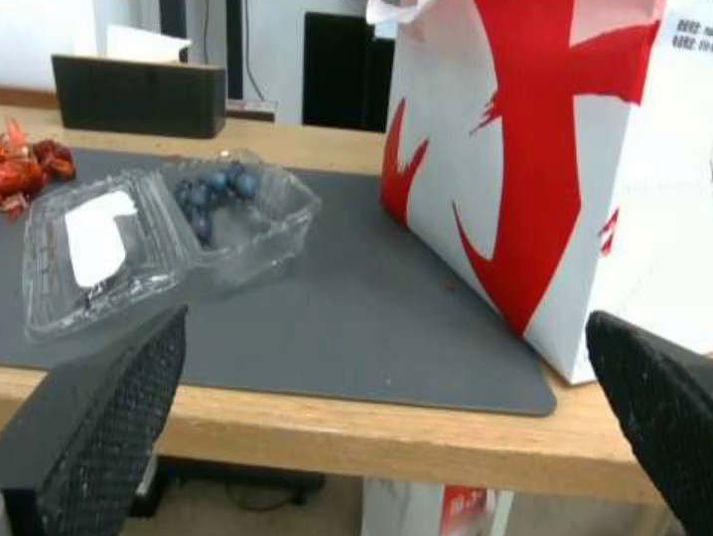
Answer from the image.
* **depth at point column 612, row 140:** 26.3 centimeters
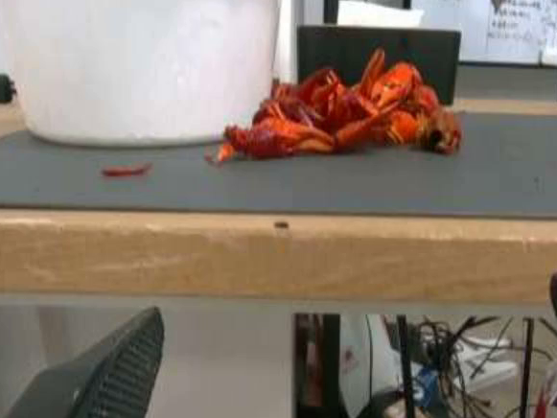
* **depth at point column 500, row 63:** 248.7 centimeters
